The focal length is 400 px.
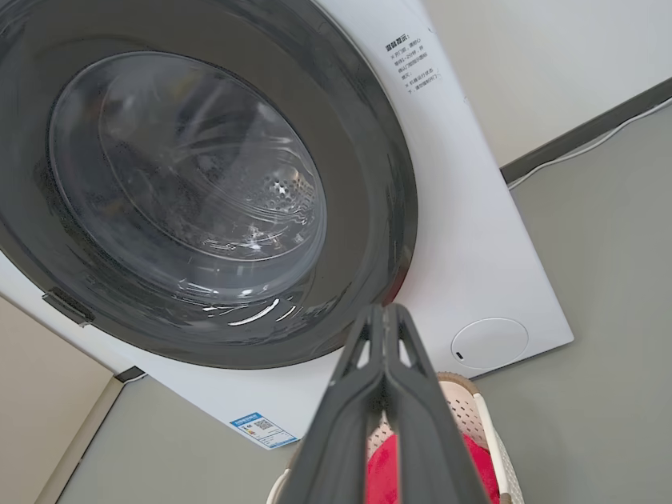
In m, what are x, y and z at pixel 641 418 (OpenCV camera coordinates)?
(0.356, 0.196, 0.417)

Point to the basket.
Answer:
(487, 425)

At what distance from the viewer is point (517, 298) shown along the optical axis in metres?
0.488

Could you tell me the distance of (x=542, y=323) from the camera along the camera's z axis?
1.677 ft

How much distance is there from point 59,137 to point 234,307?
26.4 cm

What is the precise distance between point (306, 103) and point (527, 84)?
56.2 cm

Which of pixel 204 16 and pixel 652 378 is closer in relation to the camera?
pixel 204 16

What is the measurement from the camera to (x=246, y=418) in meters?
0.702

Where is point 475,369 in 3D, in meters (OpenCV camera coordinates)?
(0.210, 0.178, 0.573)

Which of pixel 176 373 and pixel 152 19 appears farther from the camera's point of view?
pixel 176 373

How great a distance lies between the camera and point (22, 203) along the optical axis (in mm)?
443

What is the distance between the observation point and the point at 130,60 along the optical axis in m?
0.354

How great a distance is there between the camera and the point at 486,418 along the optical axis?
0.390 meters

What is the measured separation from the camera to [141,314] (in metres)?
0.537

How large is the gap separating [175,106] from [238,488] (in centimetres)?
70.0

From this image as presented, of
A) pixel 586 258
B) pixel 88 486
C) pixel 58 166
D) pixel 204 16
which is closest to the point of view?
pixel 204 16

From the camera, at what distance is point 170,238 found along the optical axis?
1.678 ft

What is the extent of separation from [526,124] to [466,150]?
1.507ft
